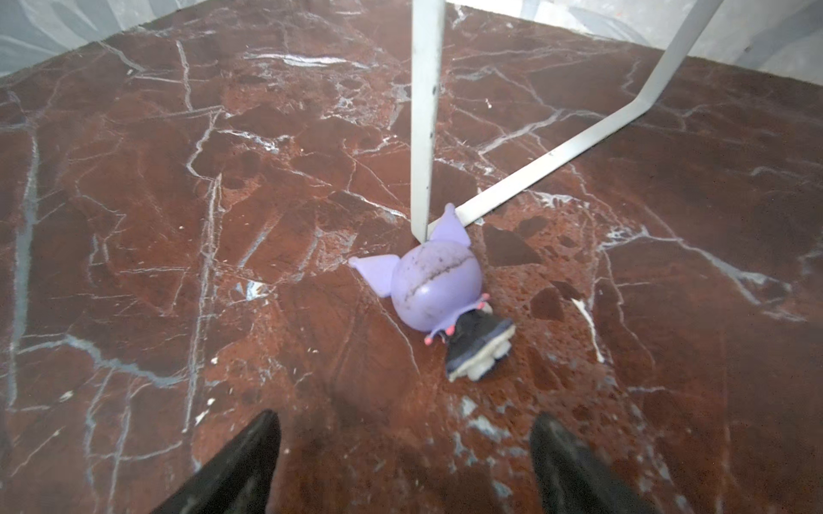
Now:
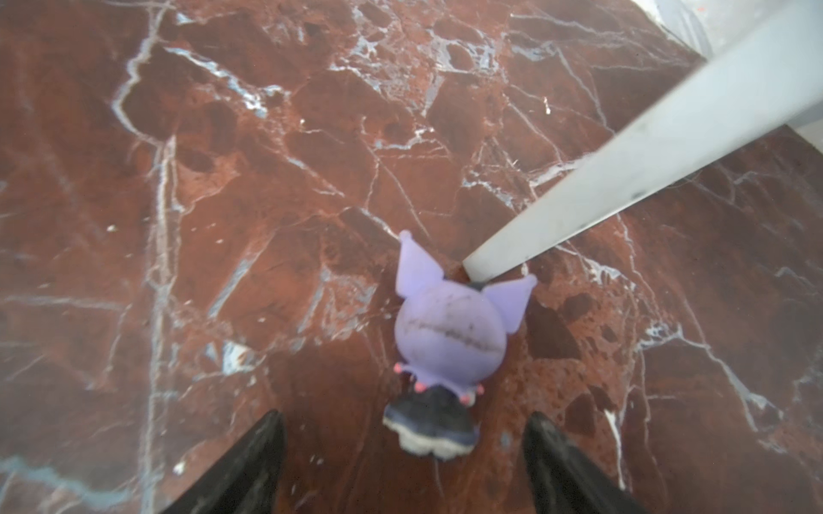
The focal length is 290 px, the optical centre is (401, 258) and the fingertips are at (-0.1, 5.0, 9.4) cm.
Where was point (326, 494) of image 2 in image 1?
[320, 373]
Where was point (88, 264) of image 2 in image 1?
[166, 248]
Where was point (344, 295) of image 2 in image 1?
[332, 243]
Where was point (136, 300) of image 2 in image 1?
[193, 263]
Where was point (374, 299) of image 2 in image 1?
[355, 243]
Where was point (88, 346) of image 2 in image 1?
[163, 292]
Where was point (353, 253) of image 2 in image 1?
[338, 217]
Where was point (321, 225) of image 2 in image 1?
[315, 204]
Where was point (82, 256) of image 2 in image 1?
[163, 244]
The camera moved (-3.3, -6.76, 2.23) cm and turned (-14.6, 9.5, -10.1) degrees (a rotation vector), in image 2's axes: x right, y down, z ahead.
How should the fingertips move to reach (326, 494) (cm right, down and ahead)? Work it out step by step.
Match in image 1: (320, 373)
Lens distortion: small
Corrected for the turn = (320, 373) rotated by (14.6, -9.5, 10.1) degrees = (259, 279)
Parallax in y = 279 − 494 = -215 px
Pixels from centre = 279 − 258 = 21 px
Depth = (focal length × move down − pixels from centre × move ahead) / parallax = (290 × (-6.76) − 21 × 2.23) / (-215) = (-1960.4 − 46.83) / (-215) = -2007.23 / (-215) = 9.3 cm
Right of the camera ≈ -2.4 cm
Down from the camera ≈ 7.1 cm
From the fingertips = (right, down, depth) − fingertips = (-2.4, 7.1, 9.3) − (-0.1, 5.0, 9.4) = (-2.3, 2.1, -0.1) cm
Would closing now pinch that exact spot? no
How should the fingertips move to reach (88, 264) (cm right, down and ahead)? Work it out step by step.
Match in image 1: (166, 248)
Lens distortion: small
Corrected for the turn = (166, 248) rotated by (14.6, -9.5, 10.1) degrees = (66, 105)
Parallax in y = 105 − 264 = -159 px
Pixels from centre = 105 − 258 = -153 px
Depth = (focal length × move down − pixels from centre × move ahead) / parallax = (290 × (-6.76) − (-153) × 2.23) / (-159) = (-1960.4 − (-341.19)) / (-159) = -1619.21 / (-159) = 10.2 cm
Right of the camera = (x − centre x) × depth / focal length = (88 − 401) × 10.2 / 290 = -11.0 cm
Down from the camera = (y − centre y) × depth / focal length = (264 − 258) × 10.2 / 290 = 0.2 cm
From the fingertips = (right, down, depth) − fingertips = (-11.0, 0.2, 10.2) − (-0.1, 5.0, 9.4) = (-10.9, -4.8, 0.8) cm
Would closing now pinch that exact spot? no
